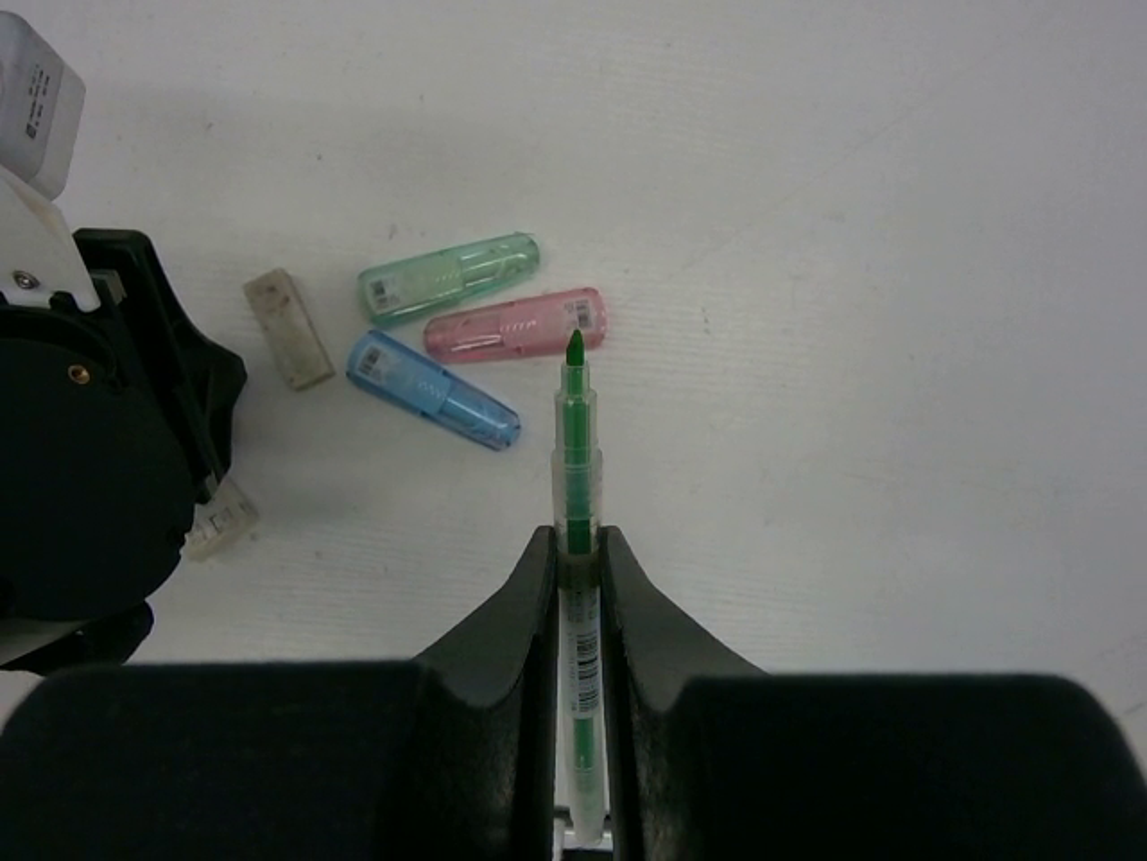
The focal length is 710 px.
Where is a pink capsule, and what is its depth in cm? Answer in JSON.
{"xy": [524, 327], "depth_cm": 32.3}
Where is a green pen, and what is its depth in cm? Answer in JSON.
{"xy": [576, 456], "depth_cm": 12.7}
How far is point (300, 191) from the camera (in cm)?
33.4
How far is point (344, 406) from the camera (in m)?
0.335
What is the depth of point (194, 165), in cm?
33.3
